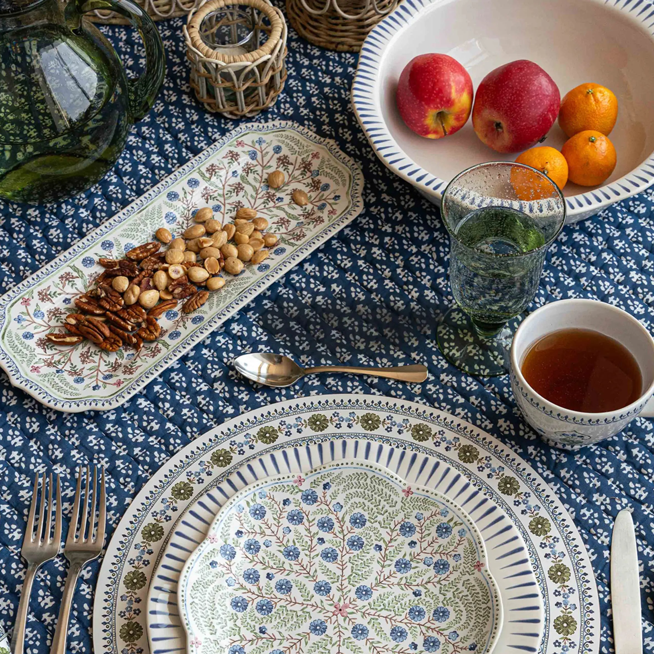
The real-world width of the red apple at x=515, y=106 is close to 7 centimeters.
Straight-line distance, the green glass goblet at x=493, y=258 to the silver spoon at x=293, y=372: 18 centimeters.
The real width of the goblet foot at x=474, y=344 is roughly 6 centimeters.
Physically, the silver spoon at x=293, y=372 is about 14 centimeters in length.
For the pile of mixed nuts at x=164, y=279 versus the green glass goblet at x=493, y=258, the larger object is the pile of mixed nuts.
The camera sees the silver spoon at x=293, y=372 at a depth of 87 centimeters.
